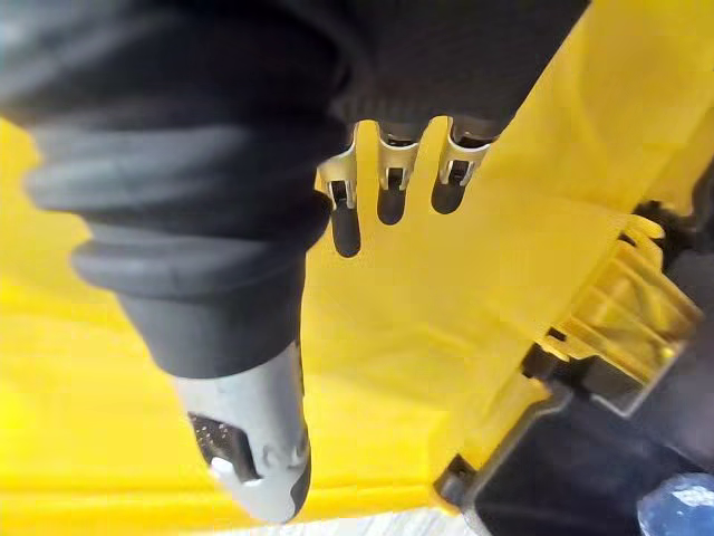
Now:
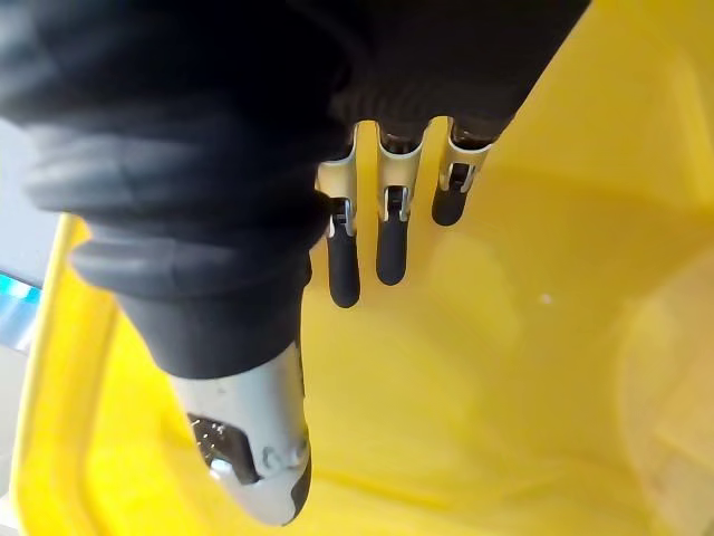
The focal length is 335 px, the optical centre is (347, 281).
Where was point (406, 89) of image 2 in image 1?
on the gripper
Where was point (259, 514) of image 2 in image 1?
on the gripper
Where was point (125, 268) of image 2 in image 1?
on the gripper
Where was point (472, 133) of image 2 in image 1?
on the gripper
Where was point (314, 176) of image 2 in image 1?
on the gripper
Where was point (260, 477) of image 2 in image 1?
on the gripper
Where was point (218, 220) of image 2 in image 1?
on the gripper
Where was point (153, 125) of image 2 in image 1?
on the gripper
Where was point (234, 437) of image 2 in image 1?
on the gripper
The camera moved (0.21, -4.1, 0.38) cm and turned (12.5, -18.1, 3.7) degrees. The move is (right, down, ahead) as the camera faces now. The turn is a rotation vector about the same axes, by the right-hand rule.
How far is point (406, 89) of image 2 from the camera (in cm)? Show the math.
Same point in image 1: it moves with the camera, so can't triangulate
Estimated depth ≈ 6.2 cm
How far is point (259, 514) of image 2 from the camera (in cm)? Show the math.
Same point in image 1: it moves with the camera, so can't triangulate
Estimated depth ≈ 8.8 cm
